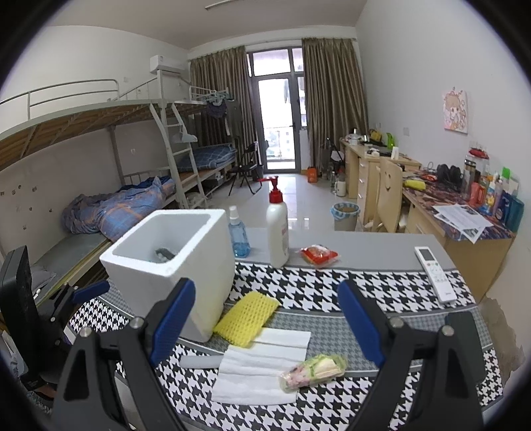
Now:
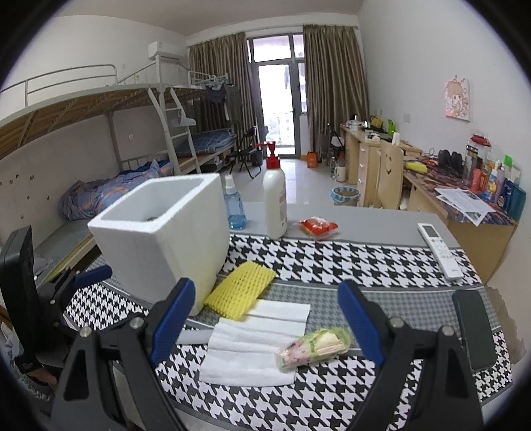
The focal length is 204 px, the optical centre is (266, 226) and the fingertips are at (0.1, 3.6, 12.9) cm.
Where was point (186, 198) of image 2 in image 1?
[196, 238]
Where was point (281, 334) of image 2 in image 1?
[284, 359]
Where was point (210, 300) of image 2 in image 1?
[218, 329]
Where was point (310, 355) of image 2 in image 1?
[310, 379]
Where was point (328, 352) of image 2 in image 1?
[326, 375]
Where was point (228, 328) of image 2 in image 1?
[237, 354]
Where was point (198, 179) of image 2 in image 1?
[205, 215]
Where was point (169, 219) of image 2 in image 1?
[182, 263]
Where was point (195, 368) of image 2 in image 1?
[207, 389]
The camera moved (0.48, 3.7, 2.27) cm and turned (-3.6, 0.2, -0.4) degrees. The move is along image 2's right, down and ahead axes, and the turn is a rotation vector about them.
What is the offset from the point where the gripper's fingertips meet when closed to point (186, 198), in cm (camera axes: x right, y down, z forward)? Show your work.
Match in image 1: (196, 238)
Lens distortion: too large to triangulate
Estimated depth ~ 25.7 cm
Right of the camera ~ -10.7 cm
Down from the camera ~ -3.8 cm
From the fingertips = (right, down, depth) - fingertips = (-10.7, -3.8, 25.7) - (0.1, 3.6, 12.9) = (-10.8, -7.4, 12.8) cm
Between the fingers? no
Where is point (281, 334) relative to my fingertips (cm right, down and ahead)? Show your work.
Match in image 1: (284, 359)
Lens distortion: too large to triangulate
Estimated depth ~ 24.2 cm
Right of the camera ~ 2.0 cm
Down from the camera ~ 14.3 cm
From the fingertips = (right, down, depth) - fingertips = (2.0, 14.3, 24.2) - (0.1, 3.6, 12.9) = (1.9, 10.7, 11.3) cm
Between the fingers? no
